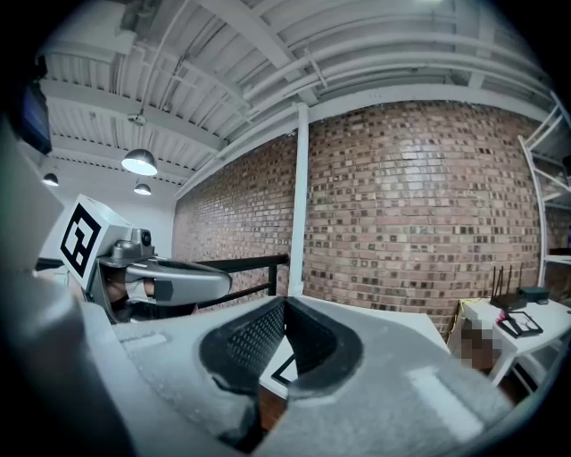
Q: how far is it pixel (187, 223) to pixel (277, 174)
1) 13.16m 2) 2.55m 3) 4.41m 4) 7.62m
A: 2
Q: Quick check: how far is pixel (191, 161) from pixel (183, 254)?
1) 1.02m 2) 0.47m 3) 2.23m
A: 3
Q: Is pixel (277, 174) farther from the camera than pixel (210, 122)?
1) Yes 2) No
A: 2
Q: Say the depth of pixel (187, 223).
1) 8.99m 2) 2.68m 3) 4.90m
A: 2
